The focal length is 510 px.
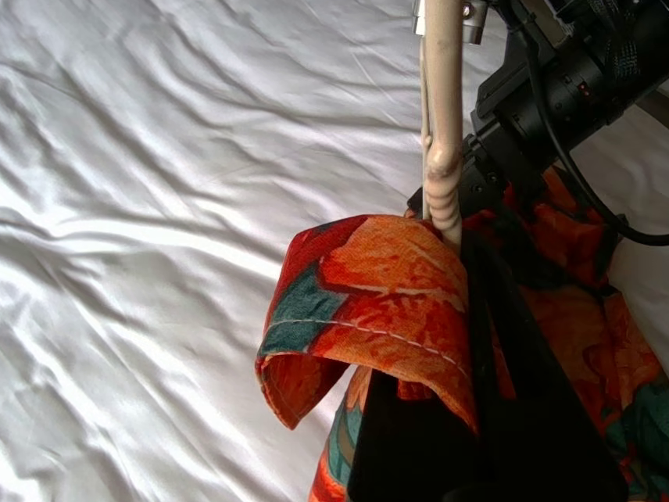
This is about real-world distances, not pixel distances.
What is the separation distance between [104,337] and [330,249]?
388mm

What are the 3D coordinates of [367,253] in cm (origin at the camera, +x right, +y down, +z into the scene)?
(0.6, 0.1, 8.6)

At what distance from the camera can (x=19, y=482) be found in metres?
0.380

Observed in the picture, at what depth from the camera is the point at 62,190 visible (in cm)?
50.4

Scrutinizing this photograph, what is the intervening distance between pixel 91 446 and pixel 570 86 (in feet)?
1.317

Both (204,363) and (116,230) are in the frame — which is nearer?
(204,363)

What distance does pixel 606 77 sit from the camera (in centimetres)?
24.8

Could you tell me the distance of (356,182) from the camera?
491 mm

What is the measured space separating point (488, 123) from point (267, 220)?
0.242 metres

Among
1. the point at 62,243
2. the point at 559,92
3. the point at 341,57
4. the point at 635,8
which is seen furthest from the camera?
the point at 341,57

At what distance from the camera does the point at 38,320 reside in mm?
437

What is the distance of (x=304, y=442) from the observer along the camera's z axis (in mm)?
377

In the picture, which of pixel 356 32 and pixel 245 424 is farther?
pixel 356 32

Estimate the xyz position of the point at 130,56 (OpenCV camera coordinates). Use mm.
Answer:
(-220, -212, 596)

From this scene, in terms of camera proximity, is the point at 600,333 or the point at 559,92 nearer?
the point at 559,92

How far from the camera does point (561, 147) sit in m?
0.267

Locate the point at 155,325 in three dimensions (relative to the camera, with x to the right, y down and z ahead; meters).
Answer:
(-0.142, 0.061, 0.429)

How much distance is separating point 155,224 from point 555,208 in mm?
356

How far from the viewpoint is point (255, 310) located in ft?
1.418

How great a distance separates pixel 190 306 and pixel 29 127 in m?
0.269

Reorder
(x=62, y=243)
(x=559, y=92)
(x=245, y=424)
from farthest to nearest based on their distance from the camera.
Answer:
(x=62, y=243)
(x=245, y=424)
(x=559, y=92)

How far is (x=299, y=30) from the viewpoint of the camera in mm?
605

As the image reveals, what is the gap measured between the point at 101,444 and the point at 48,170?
10.63 inches
